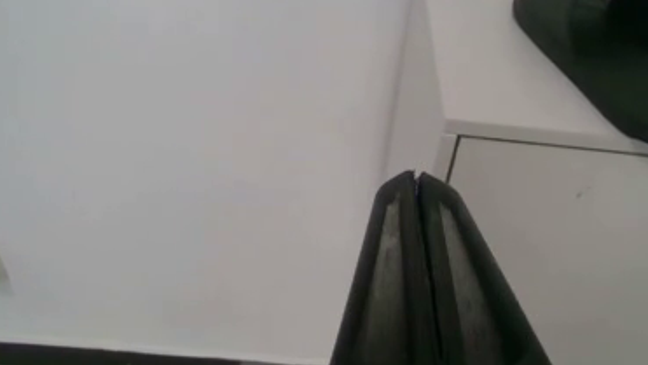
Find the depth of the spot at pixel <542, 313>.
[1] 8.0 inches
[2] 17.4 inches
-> 2
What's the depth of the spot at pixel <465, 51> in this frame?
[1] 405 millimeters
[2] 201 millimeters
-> 1
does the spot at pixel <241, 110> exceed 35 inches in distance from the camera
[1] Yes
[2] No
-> 2
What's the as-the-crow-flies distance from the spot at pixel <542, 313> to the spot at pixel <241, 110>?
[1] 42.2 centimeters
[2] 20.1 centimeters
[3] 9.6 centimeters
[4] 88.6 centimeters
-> 1
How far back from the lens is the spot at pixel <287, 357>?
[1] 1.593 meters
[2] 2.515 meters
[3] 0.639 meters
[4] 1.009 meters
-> 4
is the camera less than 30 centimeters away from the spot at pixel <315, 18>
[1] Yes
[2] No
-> 2
